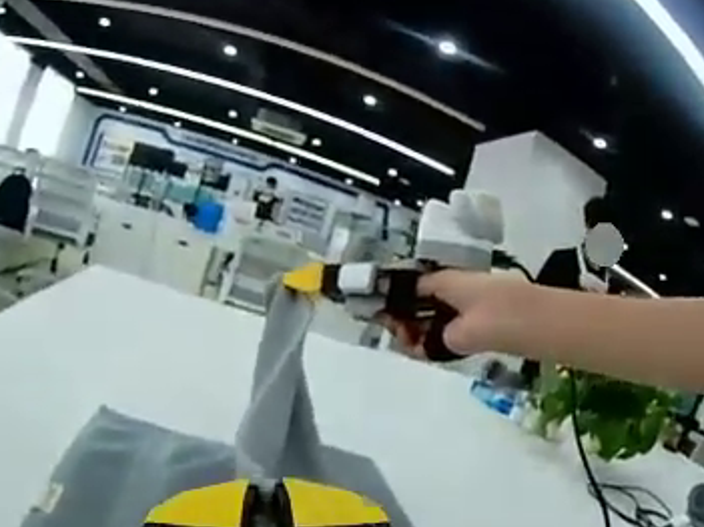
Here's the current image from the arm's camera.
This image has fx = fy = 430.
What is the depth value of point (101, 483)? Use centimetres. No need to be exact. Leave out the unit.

29

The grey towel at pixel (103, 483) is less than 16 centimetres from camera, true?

No.

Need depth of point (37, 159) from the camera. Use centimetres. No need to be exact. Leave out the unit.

221

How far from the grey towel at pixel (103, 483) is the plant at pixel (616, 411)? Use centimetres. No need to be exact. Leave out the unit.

94

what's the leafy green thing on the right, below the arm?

It's a plant.

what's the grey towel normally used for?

It's normally used for drying or wiping things.

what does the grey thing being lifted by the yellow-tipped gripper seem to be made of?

It seems to be made of soft fabric.

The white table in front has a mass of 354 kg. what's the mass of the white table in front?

The white table in front has a mass of 354 kg.

